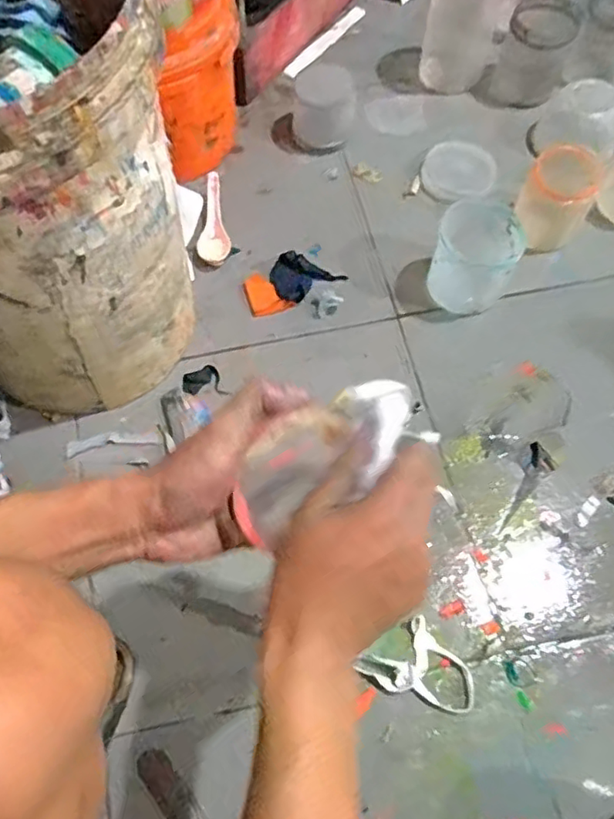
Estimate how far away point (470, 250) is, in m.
0.673
